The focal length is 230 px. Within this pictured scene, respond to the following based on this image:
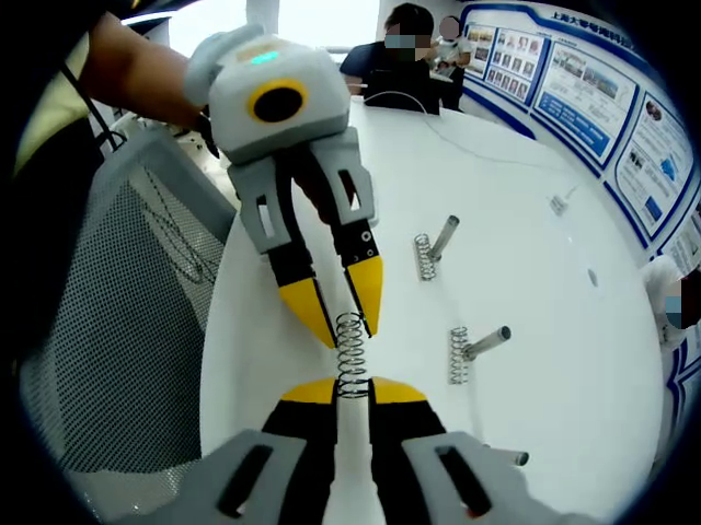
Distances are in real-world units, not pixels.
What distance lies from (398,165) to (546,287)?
0.293 meters

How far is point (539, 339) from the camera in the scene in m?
0.196

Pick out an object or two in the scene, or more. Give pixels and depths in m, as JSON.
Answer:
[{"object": "worktop", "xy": [548, 275], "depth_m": 0.249}]

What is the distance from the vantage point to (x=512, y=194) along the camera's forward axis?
0.348 meters

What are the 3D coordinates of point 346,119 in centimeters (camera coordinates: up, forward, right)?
(8.8, 11.4, -0.5)

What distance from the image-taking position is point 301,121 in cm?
10.2

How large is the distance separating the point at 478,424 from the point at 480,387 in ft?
0.119

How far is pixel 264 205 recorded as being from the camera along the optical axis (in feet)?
0.433

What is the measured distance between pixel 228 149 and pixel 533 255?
37.5cm

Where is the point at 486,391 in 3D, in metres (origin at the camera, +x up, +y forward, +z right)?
(-0.113, 0.167, 0.123)

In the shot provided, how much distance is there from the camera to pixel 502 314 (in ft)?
0.693

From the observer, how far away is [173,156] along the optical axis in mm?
168

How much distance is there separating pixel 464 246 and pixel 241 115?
26.2 centimetres

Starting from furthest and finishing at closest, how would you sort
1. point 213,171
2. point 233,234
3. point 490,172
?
point 213,171
point 490,172
point 233,234

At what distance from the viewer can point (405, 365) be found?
0.589 feet

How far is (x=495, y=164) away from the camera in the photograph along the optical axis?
0.407 metres

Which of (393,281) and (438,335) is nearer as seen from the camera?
(438,335)

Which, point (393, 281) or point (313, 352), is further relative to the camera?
point (393, 281)
